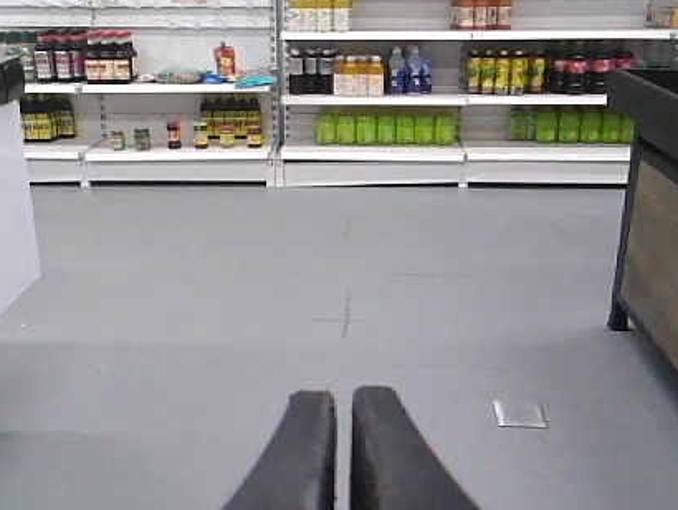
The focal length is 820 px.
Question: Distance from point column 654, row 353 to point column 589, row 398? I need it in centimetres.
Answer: Around 34.7 cm, point to point.

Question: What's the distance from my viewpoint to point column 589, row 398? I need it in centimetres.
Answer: The camera is 204.0 cm from point column 589, row 398.

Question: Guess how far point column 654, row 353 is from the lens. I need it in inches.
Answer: Roughly 89.3 in from the viewpoint.

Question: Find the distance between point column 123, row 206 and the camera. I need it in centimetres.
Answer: Point column 123, row 206 sits about 366.9 cm away.

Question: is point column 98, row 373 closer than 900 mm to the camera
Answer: No

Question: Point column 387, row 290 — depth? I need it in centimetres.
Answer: That's 271.2 cm.

